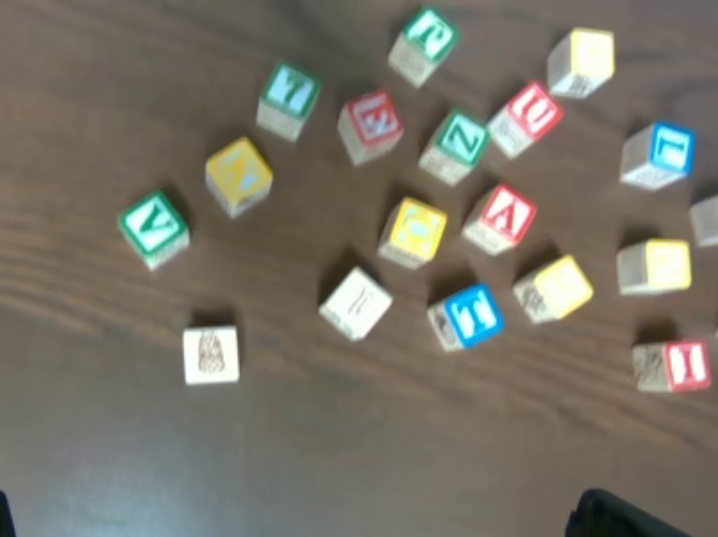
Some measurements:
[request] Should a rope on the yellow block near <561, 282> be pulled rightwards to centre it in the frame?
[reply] no
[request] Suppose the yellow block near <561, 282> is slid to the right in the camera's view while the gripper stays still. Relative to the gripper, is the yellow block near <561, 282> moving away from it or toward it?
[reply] away from it
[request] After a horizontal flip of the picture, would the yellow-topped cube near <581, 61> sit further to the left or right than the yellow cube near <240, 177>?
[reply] left
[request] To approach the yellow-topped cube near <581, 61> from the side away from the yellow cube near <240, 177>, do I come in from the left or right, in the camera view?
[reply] right
